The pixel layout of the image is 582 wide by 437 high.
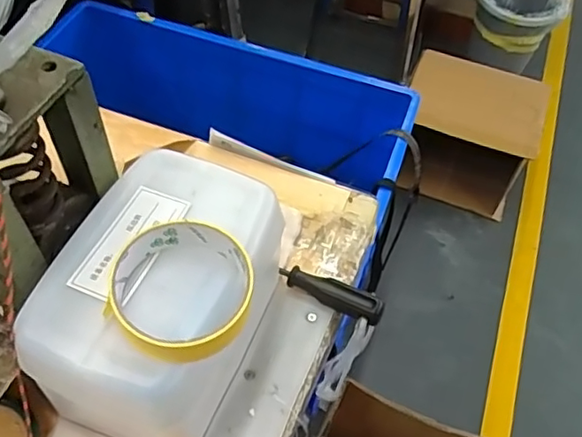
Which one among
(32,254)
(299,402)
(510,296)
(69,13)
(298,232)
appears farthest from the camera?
(510,296)

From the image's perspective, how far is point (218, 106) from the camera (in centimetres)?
148.0

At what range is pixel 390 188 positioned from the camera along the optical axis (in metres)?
1.081

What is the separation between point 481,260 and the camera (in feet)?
4.999

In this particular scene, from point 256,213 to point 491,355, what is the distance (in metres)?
1.166

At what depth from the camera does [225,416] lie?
1.499 ft

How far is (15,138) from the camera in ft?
1.021

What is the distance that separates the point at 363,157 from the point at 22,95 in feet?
3.403

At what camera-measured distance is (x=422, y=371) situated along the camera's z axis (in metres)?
1.370

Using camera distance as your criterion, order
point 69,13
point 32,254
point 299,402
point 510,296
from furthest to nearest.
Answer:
point 510,296
point 69,13
point 299,402
point 32,254

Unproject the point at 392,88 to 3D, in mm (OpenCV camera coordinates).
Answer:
(217, -279, 1234)

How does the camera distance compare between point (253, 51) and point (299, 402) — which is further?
point (253, 51)

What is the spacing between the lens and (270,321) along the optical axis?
1.662 feet

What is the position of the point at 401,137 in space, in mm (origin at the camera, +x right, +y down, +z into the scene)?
(220, -162, 1151)

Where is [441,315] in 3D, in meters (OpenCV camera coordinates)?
(0.380, 0.244, 1.451)

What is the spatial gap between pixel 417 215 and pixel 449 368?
1.393 ft

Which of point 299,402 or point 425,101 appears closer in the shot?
point 299,402

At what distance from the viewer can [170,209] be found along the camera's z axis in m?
0.394

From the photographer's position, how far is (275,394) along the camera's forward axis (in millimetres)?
470

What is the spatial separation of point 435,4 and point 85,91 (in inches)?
70.73

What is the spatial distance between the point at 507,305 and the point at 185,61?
101.2cm

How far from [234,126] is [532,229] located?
2.845 ft

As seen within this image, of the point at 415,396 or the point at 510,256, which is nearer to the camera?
the point at 415,396
